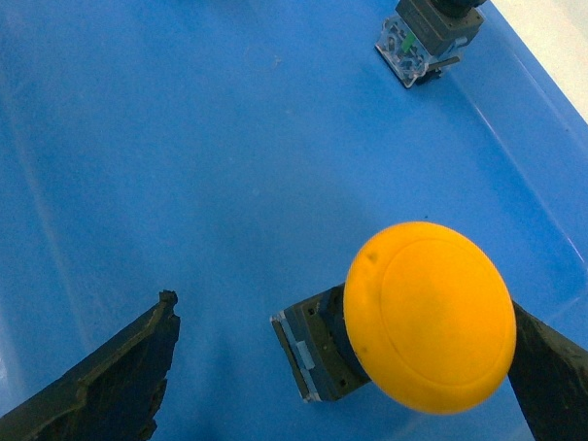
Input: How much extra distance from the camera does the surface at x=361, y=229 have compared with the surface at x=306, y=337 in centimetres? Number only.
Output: 5.8
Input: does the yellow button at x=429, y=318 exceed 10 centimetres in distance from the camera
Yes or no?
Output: No
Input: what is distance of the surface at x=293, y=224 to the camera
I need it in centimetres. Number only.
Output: 15.6
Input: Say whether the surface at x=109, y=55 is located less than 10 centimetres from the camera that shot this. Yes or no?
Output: No
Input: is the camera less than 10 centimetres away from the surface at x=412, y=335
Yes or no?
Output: Yes
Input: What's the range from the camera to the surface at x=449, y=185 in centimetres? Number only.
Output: 18.7
